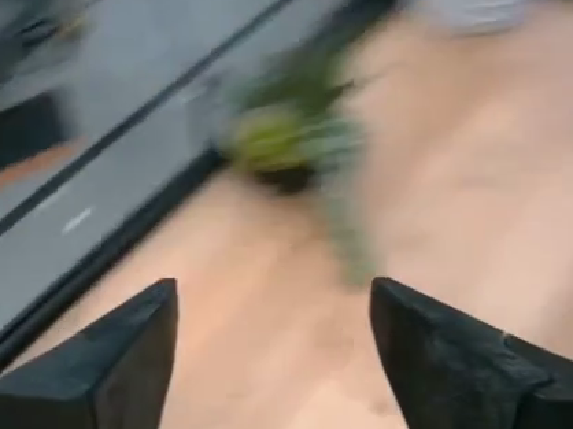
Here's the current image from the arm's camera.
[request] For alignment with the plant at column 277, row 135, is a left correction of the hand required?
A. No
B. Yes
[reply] A. No
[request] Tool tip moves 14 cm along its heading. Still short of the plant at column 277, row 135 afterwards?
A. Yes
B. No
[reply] A. Yes
